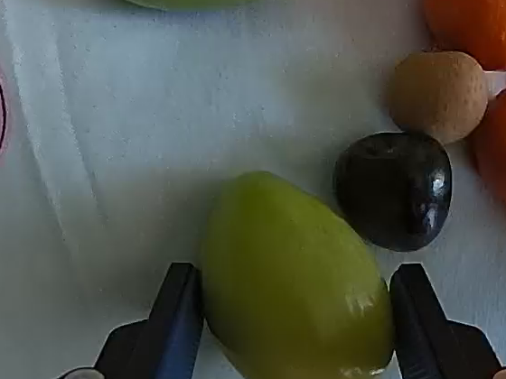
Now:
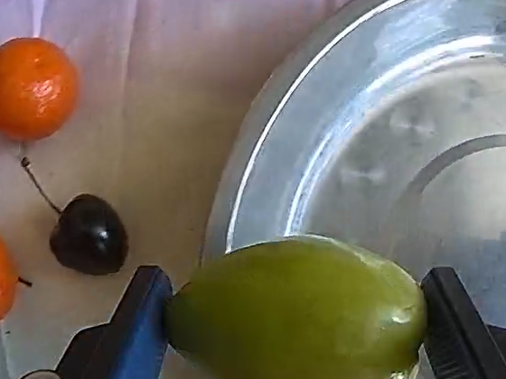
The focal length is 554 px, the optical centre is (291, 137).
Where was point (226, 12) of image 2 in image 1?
out of view
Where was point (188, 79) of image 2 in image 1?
out of view
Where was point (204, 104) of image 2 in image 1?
out of view
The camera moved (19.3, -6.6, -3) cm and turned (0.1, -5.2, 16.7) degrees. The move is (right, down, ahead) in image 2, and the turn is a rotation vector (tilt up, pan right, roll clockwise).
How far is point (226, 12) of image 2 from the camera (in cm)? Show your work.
Same point in image 1: out of view, so can't triangulate
Depth by eye ≈ 20.5 cm
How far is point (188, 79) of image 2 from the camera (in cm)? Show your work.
Same point in image 1: out of view, so can't triangulate
Depth by eye ≈ 19.9 cm
